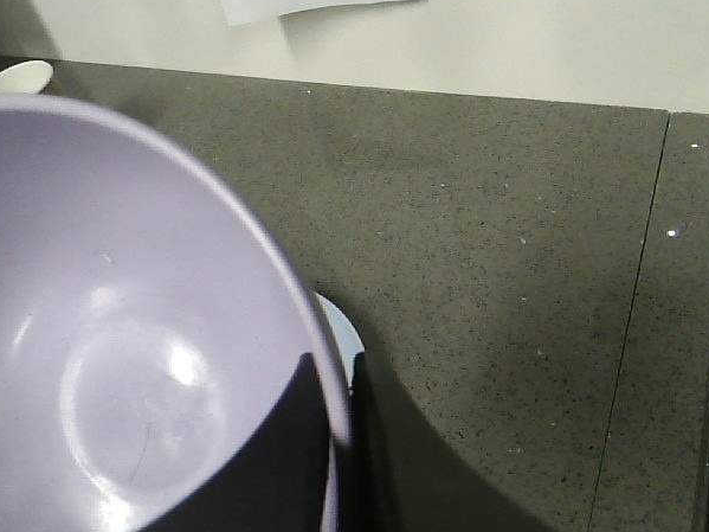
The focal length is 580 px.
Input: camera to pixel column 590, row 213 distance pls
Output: Approximately 52 cm.
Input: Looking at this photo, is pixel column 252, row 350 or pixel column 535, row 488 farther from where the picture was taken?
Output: Pixel column 535, row 488.
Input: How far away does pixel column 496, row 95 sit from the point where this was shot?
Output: Approximately 65 cm.
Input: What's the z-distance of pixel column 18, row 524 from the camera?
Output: Approximately 15 cm.
